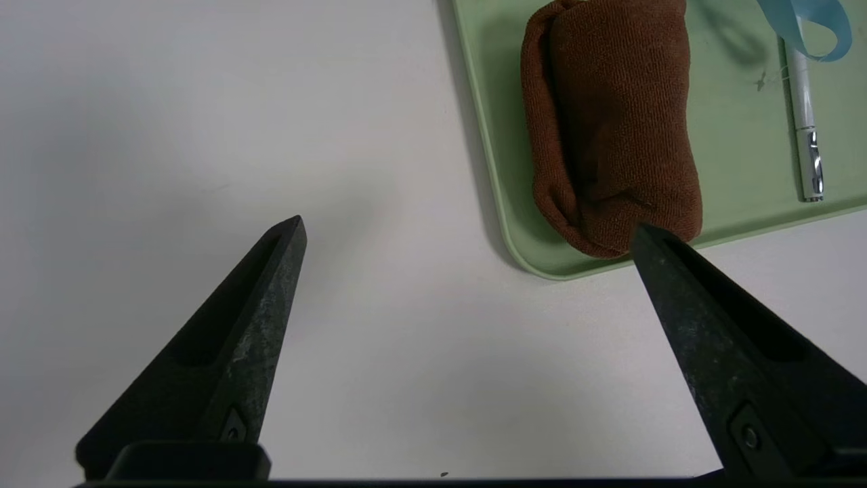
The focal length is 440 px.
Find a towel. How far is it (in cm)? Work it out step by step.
Location: (614, 128)
Opposite edges: (529, 134), (686, 121)
Apparent size = sqrt((686 - 529)**2 + (134 - 121)**2) = 158 px
Real size ~ 7.2 cm
Depth = focal length * real size / apparent size = 440 * 7.2 / 158 = 20.1 cm
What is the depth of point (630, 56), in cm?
19.4
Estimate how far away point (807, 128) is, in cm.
27.3
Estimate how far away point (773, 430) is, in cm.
7.1
